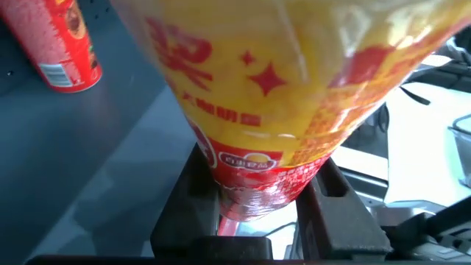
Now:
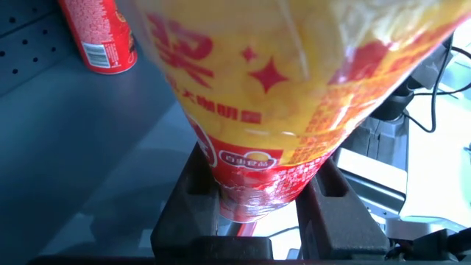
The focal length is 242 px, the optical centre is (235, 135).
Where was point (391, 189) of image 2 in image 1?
[374, 177]
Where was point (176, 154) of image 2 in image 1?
[146, 167]
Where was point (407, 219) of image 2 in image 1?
[391, 205]
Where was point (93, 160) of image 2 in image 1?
[58, 184]
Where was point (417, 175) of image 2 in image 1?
[398, 161]
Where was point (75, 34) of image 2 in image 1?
[30, 56]
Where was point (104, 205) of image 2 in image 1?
[71, 228]
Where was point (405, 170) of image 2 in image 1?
[386, 157]
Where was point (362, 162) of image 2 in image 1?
[343, 153]
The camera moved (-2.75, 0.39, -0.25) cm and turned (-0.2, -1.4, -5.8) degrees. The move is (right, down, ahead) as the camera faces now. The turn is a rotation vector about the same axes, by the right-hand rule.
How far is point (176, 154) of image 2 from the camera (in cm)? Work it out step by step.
In image 1: (146, 167)
Lens distortion: small
With the camera's turn undone = (146, 167) rotated by (0.2, 1.4, 5.8) degrees = (150, 157)
Shift in x = 150 - 176 = -26 px
Pixels from centre = 150 - 235 = -85 px
Depth = (focal length * move right - pixels from centre * move ahead) / shift = (242 * (-2.75) - (-85) * (-0.25)) / (-26) = (-665.5 - 21.25) / (-26) = -686.75 / (-26) = 26.4 cm
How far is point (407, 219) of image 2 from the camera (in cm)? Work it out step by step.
In image 1: (391, 205)
Lens distortion: small
With the camera's turn undone = (391, 205) rotated by (0.2, 1.4, 5.8) degrees = (391, 221)
Shift in x = 391 - 407 = -16 px
Pixels from centre = 391 - 235 = 156 px
Depth = (focal length * move right - pixels from centre * move ahead) / shift = (242 * (-2.75) - 156 * (-0.25)) / (-16) = (-665.5 - (-39)) / (-16) = -626.5 / (-16) = 39.2 cm
